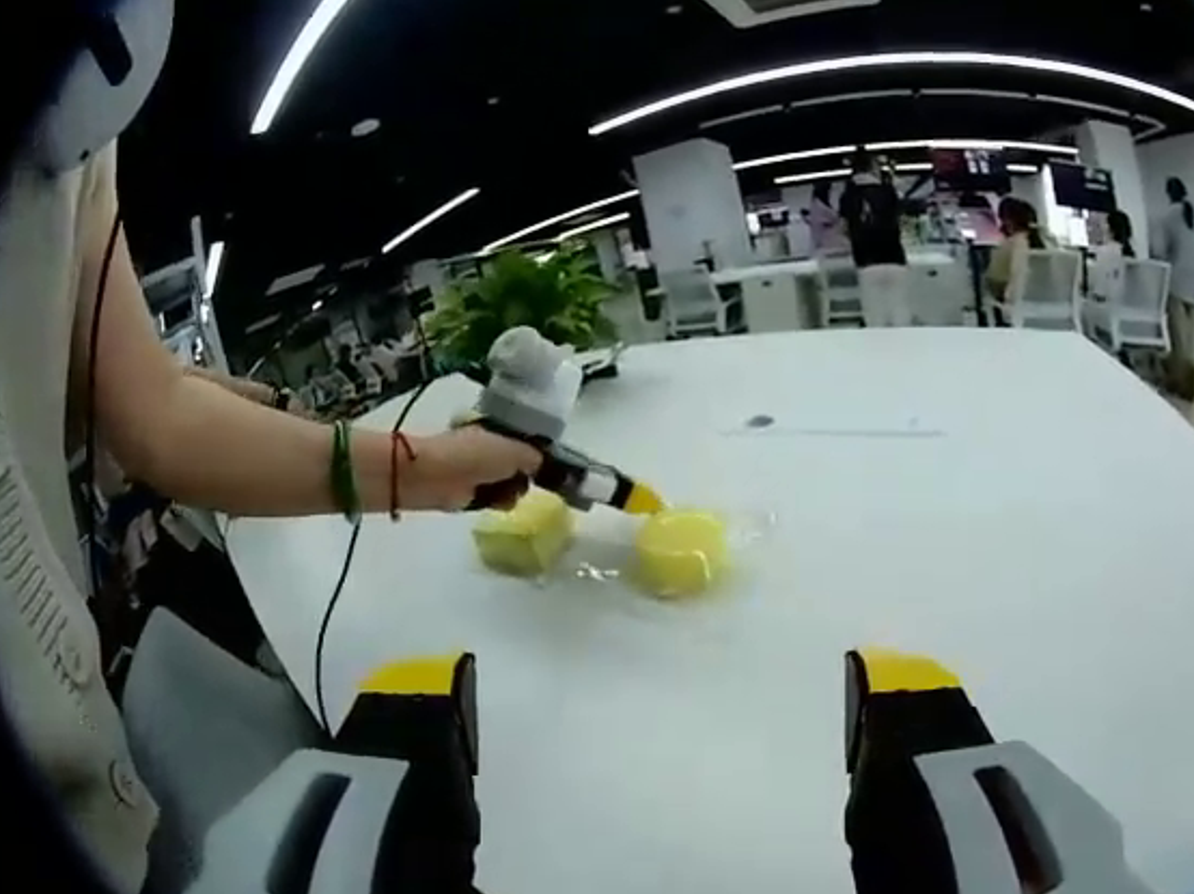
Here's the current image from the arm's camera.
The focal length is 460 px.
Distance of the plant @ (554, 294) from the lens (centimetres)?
77.9 centimetres.
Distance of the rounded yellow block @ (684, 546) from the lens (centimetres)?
34.7 centimetres.
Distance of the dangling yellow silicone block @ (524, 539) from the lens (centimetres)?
40.6 centimetres.
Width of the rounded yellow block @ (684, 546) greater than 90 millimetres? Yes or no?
No.
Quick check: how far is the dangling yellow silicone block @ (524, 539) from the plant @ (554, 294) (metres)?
0.533 metres.
